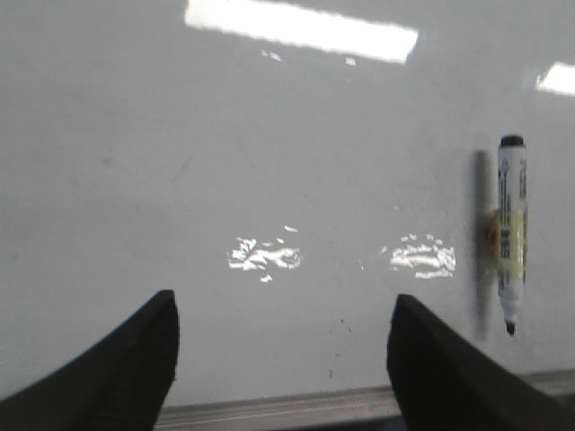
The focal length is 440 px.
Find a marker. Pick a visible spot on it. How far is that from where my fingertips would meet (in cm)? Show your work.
Where the fingertips would meet: pixel (286, 323), depth ≈ 11.6 cm
Marker: pixel (512, 244), depth ≈ 27.9 cm
Forward = object depth - fingertip depth = 27.9 - 11.6 = 16.3 cm
Right of the fingertips ≈ 14.1 cm
Down from the fingertips ≈ -0.4 cm
Straight-line distance = √(forward² + right² + down²) = √(16.3² + 14.1² + (-0.4)²) = 21.6 cm
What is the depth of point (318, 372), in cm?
25.7
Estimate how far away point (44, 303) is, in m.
0.209
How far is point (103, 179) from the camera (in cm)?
21.7
